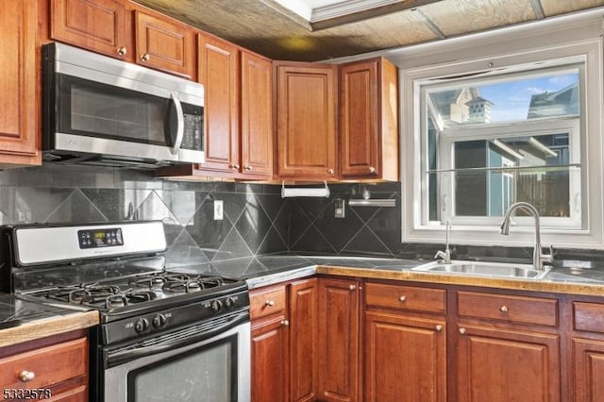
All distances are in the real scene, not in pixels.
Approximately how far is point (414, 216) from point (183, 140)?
1591mm

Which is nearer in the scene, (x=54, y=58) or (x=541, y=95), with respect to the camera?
(x=54, y=58)

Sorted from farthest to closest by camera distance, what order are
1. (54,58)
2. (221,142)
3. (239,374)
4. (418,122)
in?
(418,122) → (221,142) → (239,374) → (54,58)

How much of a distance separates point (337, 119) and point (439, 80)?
72cm

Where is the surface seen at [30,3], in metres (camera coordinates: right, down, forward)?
(-0.98, -0.71, 1.72)

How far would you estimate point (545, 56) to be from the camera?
2.72 m

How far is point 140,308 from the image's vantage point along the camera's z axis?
1.69 meters

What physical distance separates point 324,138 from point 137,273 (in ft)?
4.52

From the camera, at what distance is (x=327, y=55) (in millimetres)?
3277

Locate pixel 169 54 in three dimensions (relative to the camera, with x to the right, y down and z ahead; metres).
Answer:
(-0.63, -0.70, 2.28)

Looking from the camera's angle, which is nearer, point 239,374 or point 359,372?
point 239,374

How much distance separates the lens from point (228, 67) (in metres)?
2.62

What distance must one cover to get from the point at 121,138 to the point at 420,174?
1932 mm

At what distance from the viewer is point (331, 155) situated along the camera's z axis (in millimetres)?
3016

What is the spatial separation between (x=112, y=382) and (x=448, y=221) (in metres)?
2.11

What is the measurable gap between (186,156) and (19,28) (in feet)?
2.72

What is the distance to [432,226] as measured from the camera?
10.2 feet

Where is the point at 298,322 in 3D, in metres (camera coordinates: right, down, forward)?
(-0.02, 0.66, 2.61)

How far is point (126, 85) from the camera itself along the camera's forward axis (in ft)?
6.60

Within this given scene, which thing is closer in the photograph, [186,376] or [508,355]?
[186,376]

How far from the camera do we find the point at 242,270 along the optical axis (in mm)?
2566

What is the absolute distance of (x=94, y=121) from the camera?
6.20 feet

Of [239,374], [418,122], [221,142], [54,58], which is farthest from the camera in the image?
[418,122]
